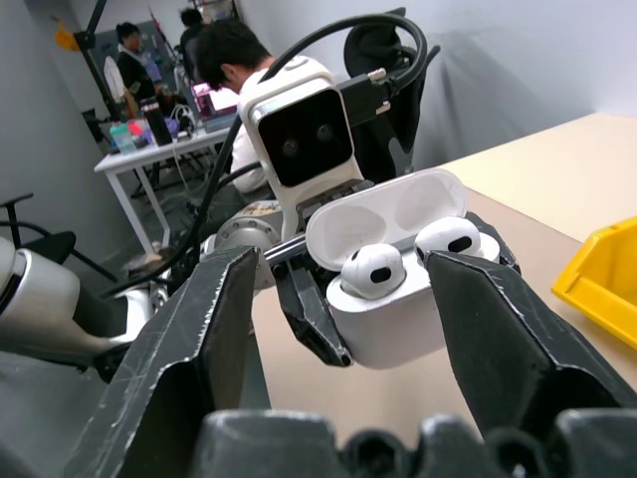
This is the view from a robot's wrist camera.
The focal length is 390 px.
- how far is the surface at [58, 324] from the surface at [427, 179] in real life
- 27.1 centimeters
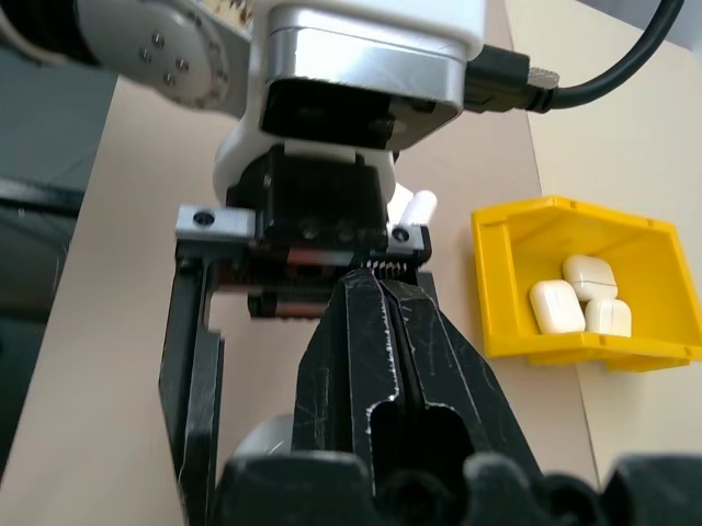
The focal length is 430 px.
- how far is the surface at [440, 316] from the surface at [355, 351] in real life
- 1.8 centimeters
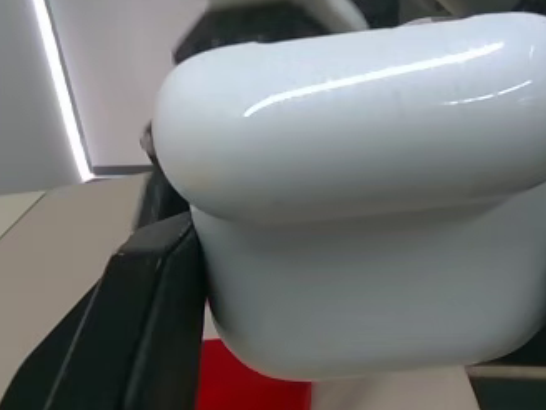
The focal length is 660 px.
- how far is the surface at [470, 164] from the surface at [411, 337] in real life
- 2.9 centimeters
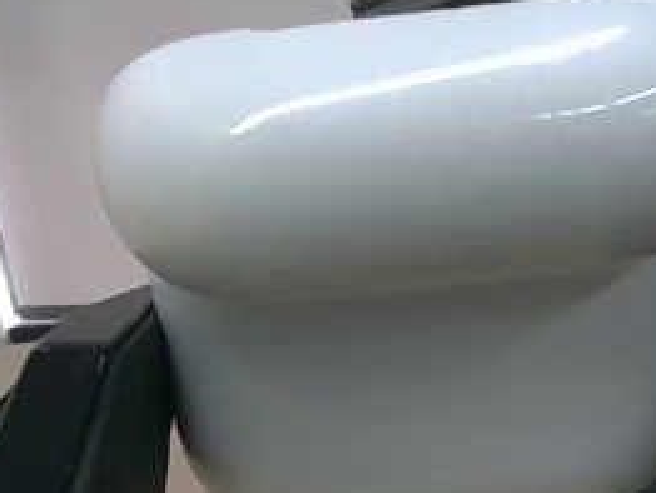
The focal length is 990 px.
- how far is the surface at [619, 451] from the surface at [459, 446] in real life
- 1.5 centimeters
